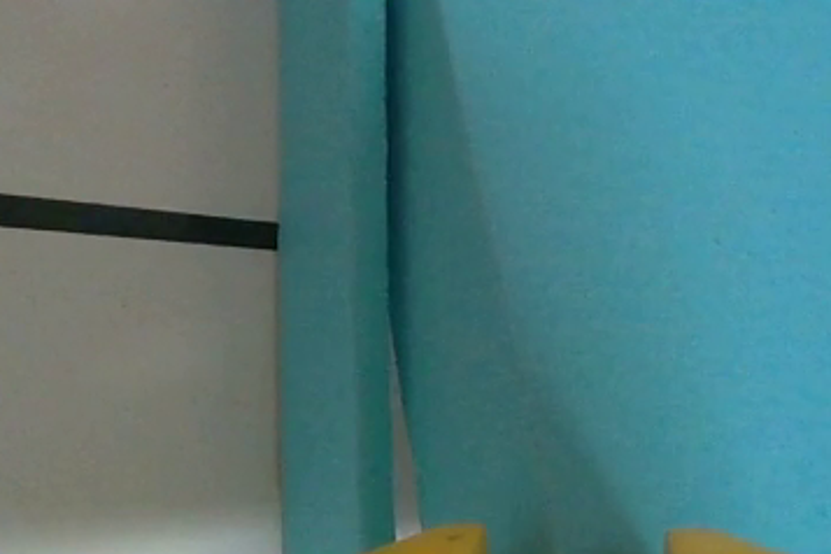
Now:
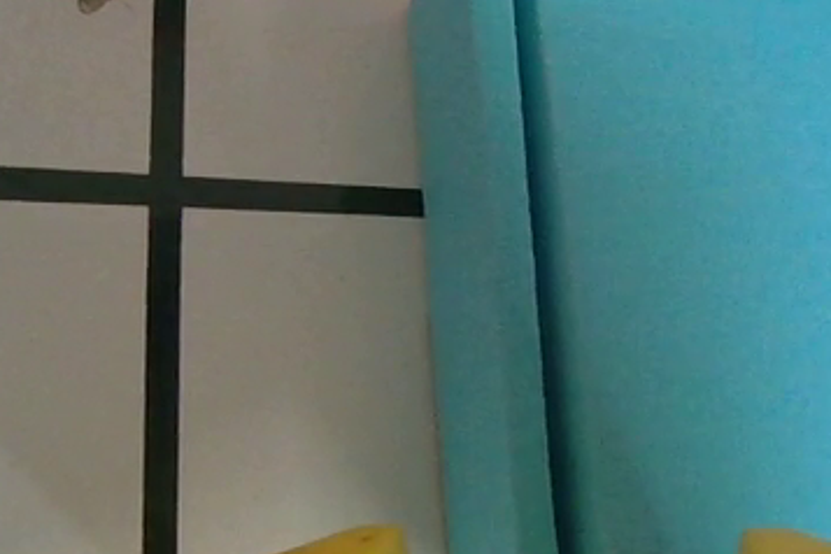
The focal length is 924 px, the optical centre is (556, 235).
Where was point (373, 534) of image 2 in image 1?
on the gripper
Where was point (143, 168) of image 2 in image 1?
out of view
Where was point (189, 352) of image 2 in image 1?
out of view
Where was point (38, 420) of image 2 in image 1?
out of view
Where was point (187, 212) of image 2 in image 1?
out of view
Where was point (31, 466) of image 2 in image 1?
out of view
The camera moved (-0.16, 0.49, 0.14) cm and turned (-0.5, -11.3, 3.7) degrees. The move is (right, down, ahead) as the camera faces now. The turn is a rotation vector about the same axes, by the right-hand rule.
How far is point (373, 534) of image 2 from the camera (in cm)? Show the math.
In image 1: it moves with the camera, so can't triangulate
Estimated depth: about 8.8 cm
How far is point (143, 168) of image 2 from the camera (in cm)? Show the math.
In image 1: out of view, so can't triangulate
Estimated depth: about 11.3 cm
